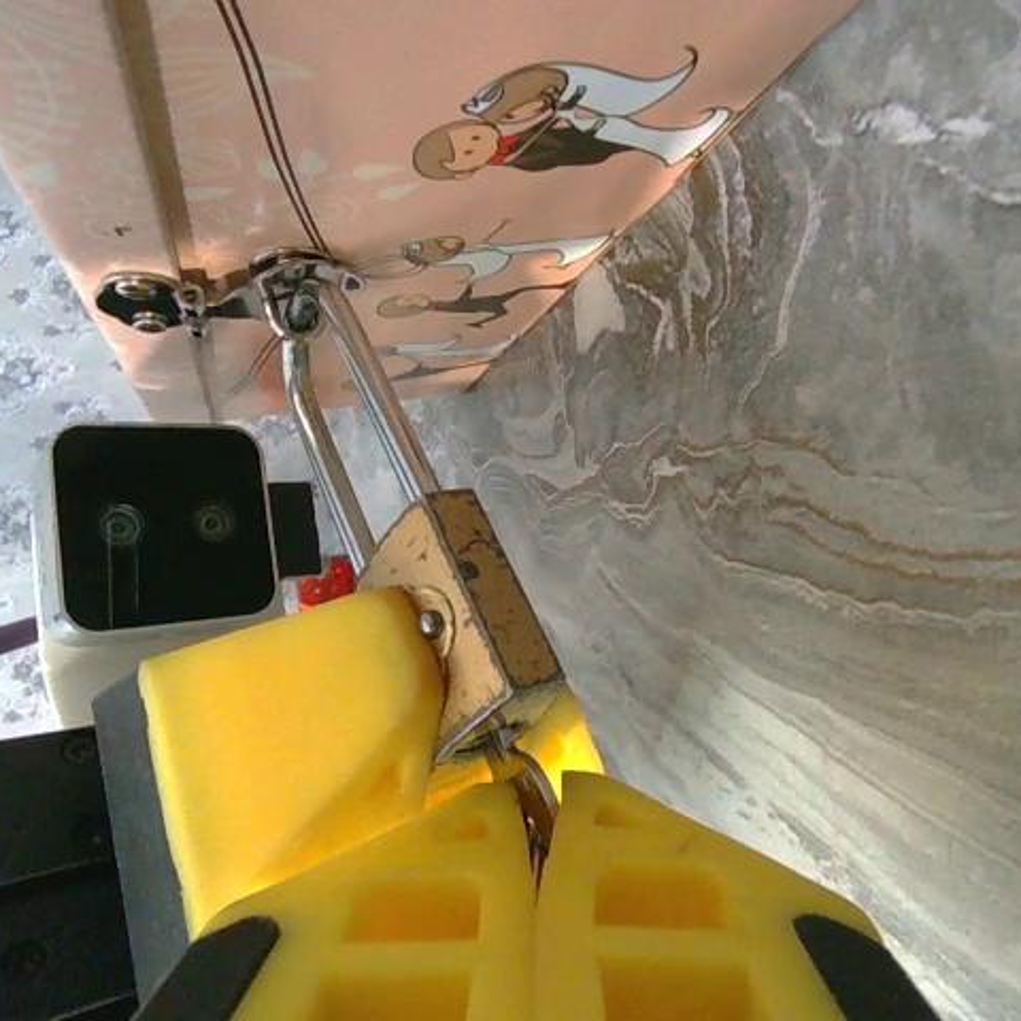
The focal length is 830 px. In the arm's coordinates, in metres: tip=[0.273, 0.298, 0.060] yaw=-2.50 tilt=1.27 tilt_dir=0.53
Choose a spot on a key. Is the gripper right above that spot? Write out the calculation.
Key: at (526, 773)
Where the gripper would land: (848, 751)
Gap right in the picture ≈ 0.000 m
Gap up in the picture ≈ 0.006 m (as if seen from straight overhead; perspective puts the point's pixel below the landing spot)
Picture right, in the arm's axes = (cos(yaw), sin(yaw)) = (cos(-2.50), sin(-2.50)) = (-0.801, -0.598)
Picture up, in the arm's axes = (-sin(yaw), cos(yaw)) = (0.598, -0.801)
Move = gap right × picture right + gap up × picture up = 0.000 × (-0.801, -0.598) + 0.006 × (0.598, -0.801) = (0.004, -0.005) m
Goal = tip + move = (0.273, 0.298) + (0.004, -0.005) = (0.277, 0.293) m
Distance to move = √(0.004² + (-0.005)²) = 0.006 m
Lined up (within 0.02 m)? 0.006 < 0.02, so yes
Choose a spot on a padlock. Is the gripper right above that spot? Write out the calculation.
Padlock: at (473, 600)
Where the gripper would land: (848, 751)
Gap right in the picture ≈ -0.006 m
Gap up in the picture ≈ 0.025 m
Picture right, in the arm's axes = (cos(yaw), sin(yaw)) = (cos(-2.50), sin(-2.50)) = (-0.801, -0.598)
Picture up, in the arm's axes = (-sin(yaw), cos(yaw)) = (0.598, -0.801)
Move = gap right × picture right + gap up × picture up = -0.006 × (-0.801, -0.598) + 0.025 × (0.598, -0.801) = (0.020, -0.016) m
Goal = tip + move = (0.273, 0.298) + (0.020, -0.016) = (0.293, 0.282) m
Distance to move = √(0.020² + (-0.016)²) = 0.026 m
Lined up (within 0.02 m)? 0.026 ≥ 0.02, so no
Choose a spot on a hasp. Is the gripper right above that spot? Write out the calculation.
Hasp: at (279, 281)
Where the gripper would land: (848, 751)
Gap right in the picture ≈ -0.059 m
Gap up in the picture ≈ 0.056 m
Picture right, in the arm's axes = (cos(yaw), sin(yaw)) = (cos(-2.50), sin(-2.50)) = (-0.801, -0.598)
Picture up, in the arm's axes = (-sin(yaw), cos(yaw)) = (0.598, -0.801)
Move = gap right × picture right + gap up × picture up = -0.059 × (-0.801, -0.598) + 0.056 × (0.598, -0.801) = (0.081, -0.010) m
Goal = tip + move = (0.273, 0.298) + (0.081, -0.010) = (0.354, 0.288) m
Distance to move = √(0.081² + (-0.010)²) = 0.082 m
Lined up (within 0.02 m)? 0.082 ≥ 0.02, so no
